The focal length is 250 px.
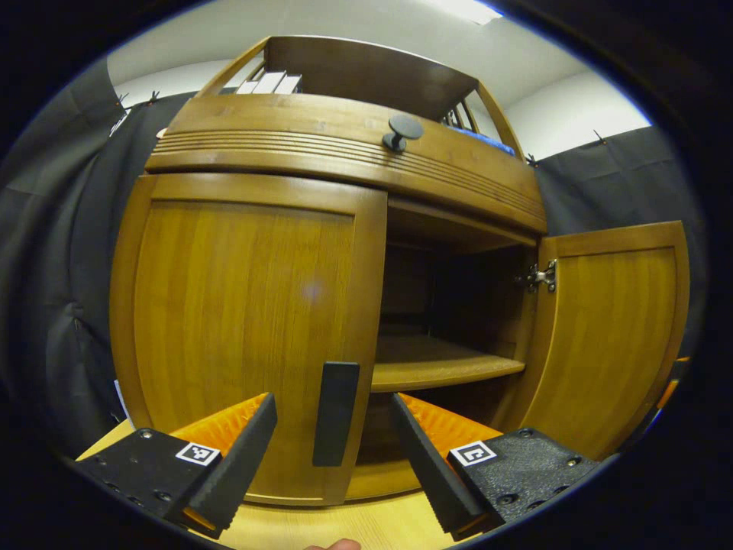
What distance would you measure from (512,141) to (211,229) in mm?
536

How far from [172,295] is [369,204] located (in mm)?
204

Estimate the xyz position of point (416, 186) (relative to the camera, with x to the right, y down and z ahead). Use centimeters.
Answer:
(5.6, -10.7, 24.5)

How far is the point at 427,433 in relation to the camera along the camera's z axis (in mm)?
91

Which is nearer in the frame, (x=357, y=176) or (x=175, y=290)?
(x=175, y=290)

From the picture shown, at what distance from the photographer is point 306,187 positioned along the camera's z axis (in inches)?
8.00

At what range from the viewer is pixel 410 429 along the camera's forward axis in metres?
0.101

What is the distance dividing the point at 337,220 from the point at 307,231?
2.9 centimetres

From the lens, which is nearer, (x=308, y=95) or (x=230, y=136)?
(x=230, y=136)

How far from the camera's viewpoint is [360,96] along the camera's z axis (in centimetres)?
53.4

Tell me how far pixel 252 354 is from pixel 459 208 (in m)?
0.283

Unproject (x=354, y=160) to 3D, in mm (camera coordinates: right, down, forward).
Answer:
(-9, -134, 227)

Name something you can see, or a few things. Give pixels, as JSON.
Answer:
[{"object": "bright light panel", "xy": [461, 9]}]

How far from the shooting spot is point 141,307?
0.146 meters

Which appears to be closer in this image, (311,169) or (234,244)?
(234,244)

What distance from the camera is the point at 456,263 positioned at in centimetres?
54.6

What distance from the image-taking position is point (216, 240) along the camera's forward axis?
175mm

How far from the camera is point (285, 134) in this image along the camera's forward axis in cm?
20.9
